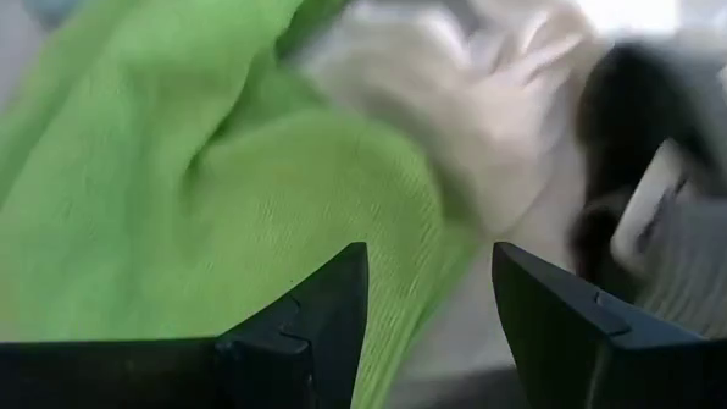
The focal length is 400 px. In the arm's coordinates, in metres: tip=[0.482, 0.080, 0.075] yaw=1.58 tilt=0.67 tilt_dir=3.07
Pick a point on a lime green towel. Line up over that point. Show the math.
Lime green towel: pixel (193, 182)
Where the gripper would land: (419, 272)
Offset right in the picture ≈ -0.092 m
Offset up in the picture ≈ 0.037 m
Picture right, in the arm's axes = (cos(yaw), sin(yaw)) = (cos(1.58), sin(1.58)) = (-0.009, 1.000)
Picture up, in the arm's axes = (-sin(yaw), cos(yaw)) = (-1.000, -0.009)
Move = offset right * picture right + offset up * picture up = -0.092 * (-0.009, 1.000) + 0.037 * (-1.000, -0.009) = (-0.036, -0.092) m
New position = tip + move = (0.482, 0.080) + (-0.036, -0.092) = (0.446, -0.012) m
Length of the move = sqrt((-0.036)^2 + (-0.092)^2) = 0.099 m
Lined up before the move (within 0.02 m)? 0.099 >= 0.02, so no
